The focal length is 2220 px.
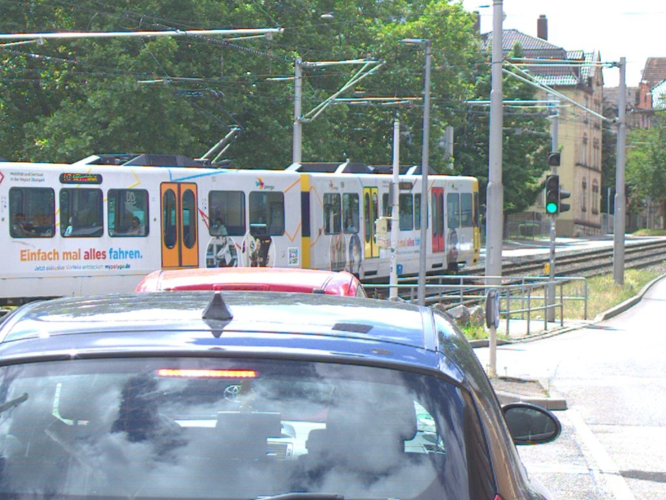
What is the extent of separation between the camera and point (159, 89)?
7007cm

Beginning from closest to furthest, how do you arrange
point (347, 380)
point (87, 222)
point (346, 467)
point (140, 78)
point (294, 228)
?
point (347, 380) → point (346, 467) → point (87, 222) → point (294, 228) → point (140, 78)

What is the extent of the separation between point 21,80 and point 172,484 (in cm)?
7100

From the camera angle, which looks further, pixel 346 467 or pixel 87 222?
pixel 87 222

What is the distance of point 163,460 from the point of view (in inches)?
223

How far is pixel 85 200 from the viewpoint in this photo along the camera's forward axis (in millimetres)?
50694

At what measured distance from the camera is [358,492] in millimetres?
4907

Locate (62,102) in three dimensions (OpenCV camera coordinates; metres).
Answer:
(-9.53, -5.14, 78.09)

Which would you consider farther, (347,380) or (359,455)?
(359,455)

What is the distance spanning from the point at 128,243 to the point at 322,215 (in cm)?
791

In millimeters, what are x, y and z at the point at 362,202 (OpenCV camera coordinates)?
(822, -1302, 61782)

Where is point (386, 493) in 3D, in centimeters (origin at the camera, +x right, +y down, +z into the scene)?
(12, 54, 497)

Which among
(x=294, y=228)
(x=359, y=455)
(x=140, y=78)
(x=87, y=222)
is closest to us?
(x=359, y=455)

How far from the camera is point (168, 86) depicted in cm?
7039

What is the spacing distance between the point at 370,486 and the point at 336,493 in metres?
0.09

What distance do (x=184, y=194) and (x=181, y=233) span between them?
3.09 ft

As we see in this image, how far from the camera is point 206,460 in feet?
16.5

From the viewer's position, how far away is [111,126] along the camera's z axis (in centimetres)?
7175

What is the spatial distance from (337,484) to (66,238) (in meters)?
45.6

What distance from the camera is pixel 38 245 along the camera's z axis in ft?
162

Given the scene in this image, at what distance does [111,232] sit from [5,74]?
22.1m

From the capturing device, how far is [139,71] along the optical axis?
7193cm
